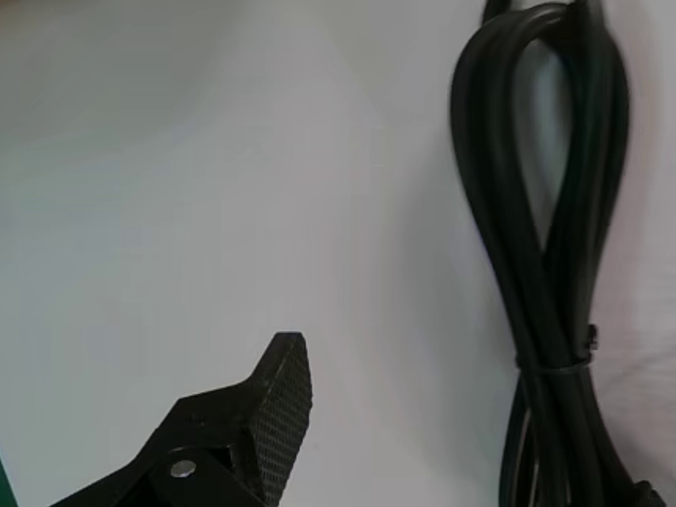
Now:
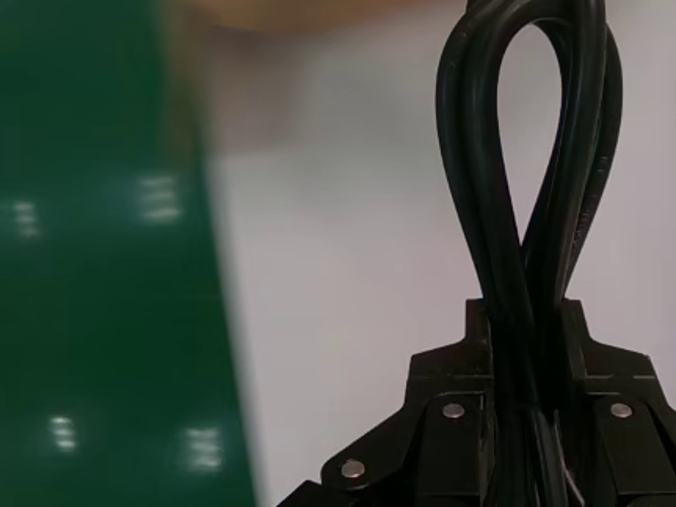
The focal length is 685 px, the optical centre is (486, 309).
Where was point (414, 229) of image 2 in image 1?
[154, 258]
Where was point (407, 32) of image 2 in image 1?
[107, 44]
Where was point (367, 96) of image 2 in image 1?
[82, 117]
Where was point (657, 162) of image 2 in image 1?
[370, 170]
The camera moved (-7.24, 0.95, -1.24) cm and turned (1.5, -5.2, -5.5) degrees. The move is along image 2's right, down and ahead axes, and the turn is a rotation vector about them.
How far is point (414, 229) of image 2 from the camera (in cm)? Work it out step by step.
In image 1: (154, 258)
Lens distortion: small
With the camera's turn undone = (154, 258) rotated by (-1.5, 5.2, 5.5) degrees = (233, 250)
Disparity in x = 233 - 414 = -181 px
Pixels from centre = 233 - 486 = -253 px
Depth = (focal length * move right - pixels from centre * move ahead) / disparity = (685 * (-7.24) - (-253) * (-1.24)) / (-181) = (-4959.4 - 313.72) / (-181) = -5273.12 / (-181) = 29.1 cm
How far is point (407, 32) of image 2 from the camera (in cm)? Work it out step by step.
In image 1: (107, 44)
Lens distortion: small
With the camera's turn undone = (107, 44) rotated by (-1.5, 5.2, 5.5) degrees = (212, 45)
Disparity in x = 212 - 407 = -195 px
Pixels from centre = 212 - 486 = -274 px
Depth = (focal length * move right - pixels from centre * move ahead) / disparity = (685 * (-7.24) - (-274) * (-1.24)) / (-195) = (-4959.4 - 339.76) / (-195) = -5299.16 / (-195) = 27.2 cm
